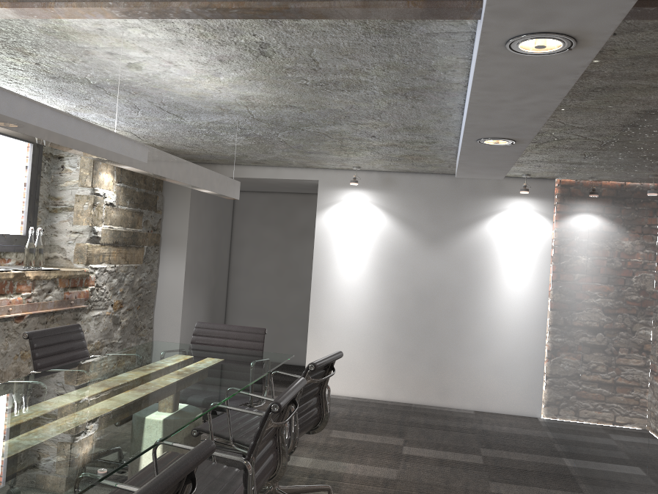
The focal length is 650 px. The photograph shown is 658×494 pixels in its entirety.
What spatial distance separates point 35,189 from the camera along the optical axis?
5043 millimetres

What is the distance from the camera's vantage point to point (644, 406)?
10.0 ft

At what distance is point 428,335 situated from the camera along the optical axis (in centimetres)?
606

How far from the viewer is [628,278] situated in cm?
344

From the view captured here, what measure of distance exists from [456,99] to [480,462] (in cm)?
251

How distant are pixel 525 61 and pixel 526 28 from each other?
12.3 inches

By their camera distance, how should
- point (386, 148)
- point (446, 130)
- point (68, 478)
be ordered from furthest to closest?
point (386, 148), point (446, 130), point (68, 478)

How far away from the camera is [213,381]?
3.01 meters

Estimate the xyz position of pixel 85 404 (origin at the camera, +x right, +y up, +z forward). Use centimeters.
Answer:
(-91, -59, 242)

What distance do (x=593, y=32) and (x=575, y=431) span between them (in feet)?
11.0

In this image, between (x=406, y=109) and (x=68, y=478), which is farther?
(x=406, y=109)

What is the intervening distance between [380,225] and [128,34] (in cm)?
386

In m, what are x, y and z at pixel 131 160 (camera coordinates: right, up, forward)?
(-0.80, 0.35, 2.61)

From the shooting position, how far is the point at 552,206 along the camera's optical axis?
19.4ft

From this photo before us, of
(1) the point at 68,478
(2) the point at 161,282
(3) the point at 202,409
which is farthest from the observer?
(2) the point at 161,282

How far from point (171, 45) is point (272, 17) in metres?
0.81

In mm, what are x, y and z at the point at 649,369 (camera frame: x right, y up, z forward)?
(1468, -561, 3013)

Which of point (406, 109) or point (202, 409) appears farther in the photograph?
point (406, 109)

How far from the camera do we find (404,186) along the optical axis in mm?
6127

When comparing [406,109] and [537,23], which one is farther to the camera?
[406,109]

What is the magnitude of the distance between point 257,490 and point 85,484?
768mm

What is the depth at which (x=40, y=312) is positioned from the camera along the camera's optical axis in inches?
178

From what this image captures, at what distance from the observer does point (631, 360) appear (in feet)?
10.8
